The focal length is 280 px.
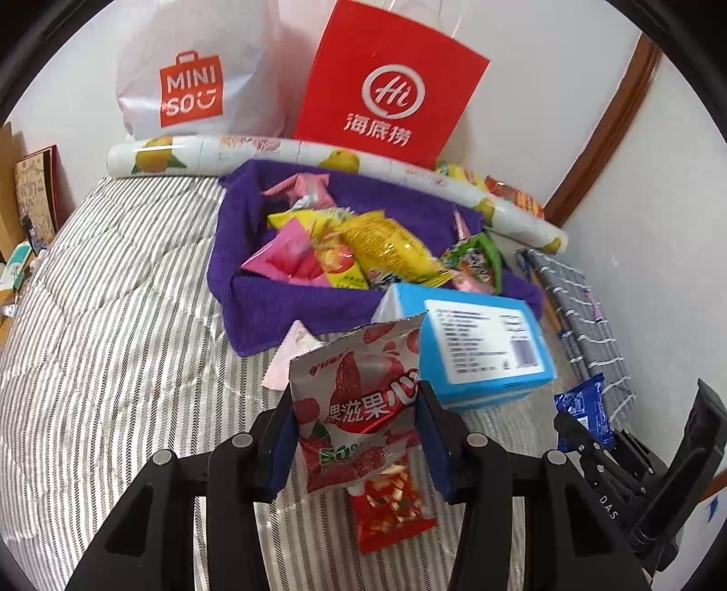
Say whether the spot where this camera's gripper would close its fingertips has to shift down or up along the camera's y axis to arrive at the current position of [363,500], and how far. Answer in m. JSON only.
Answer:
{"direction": "down", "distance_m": 0.074}

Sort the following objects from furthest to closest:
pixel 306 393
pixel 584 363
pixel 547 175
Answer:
pixel 547 175
pixel 584 363
pixel 306 393

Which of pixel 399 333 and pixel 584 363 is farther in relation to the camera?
pixel 584 363

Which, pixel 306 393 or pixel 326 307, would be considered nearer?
pixel 306 393

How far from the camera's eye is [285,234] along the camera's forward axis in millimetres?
198

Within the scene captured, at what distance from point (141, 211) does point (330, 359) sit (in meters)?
0.301

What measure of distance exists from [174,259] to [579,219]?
877 mm

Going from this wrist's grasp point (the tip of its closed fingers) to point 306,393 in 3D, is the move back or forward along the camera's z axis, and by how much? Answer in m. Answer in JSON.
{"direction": "back", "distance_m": 0.032}

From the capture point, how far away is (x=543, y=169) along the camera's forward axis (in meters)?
0.530

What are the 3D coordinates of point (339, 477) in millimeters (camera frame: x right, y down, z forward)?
(-8, 70, 106)

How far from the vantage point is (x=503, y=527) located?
4.2 centimetres

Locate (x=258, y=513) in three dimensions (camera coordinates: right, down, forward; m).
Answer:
(-0.060, 0.119, 0.129)

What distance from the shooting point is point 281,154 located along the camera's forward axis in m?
0.289

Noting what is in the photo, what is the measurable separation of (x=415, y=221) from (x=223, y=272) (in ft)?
0.909

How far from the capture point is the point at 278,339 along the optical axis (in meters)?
0.199

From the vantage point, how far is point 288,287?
0.189 m

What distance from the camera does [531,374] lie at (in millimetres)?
192

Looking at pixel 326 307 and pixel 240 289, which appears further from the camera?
pixel 326 307

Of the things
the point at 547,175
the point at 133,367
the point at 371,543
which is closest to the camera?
the point at 371,543

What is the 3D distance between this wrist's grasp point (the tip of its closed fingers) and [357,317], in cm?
9.7

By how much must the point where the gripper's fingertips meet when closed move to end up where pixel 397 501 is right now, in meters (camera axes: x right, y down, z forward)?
(0.024, 0.076, 0.009)

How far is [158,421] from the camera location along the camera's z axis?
13.9 centimetres

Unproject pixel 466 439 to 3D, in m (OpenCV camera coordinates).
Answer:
(0.034, 0.038, 0.076)

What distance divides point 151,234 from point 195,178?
0.123 meters

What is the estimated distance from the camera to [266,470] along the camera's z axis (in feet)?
0.223

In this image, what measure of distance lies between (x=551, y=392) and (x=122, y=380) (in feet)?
1.398

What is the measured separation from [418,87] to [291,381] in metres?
0.392
